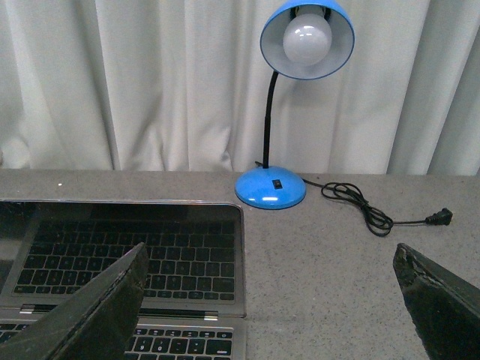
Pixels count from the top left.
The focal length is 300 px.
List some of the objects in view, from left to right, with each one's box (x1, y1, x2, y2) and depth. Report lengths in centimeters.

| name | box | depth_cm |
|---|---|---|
| white curtain | [0, 0, 480, 176] | 59.6 |
| blue desk lamp | [236, 0, 355, 209] | 36.2 |

